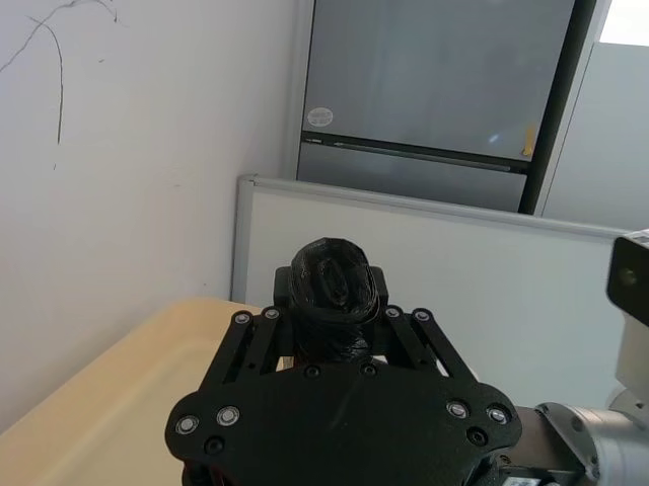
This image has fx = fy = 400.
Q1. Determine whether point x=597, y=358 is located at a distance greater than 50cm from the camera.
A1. yep

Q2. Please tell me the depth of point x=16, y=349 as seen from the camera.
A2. about 40.3cm

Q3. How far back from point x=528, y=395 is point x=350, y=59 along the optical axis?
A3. about 29.7cm

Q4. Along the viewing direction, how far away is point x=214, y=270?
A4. about 81.9cm

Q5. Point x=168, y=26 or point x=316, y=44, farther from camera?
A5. point x=316, y=44

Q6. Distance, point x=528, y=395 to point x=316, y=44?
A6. about 104.1cm

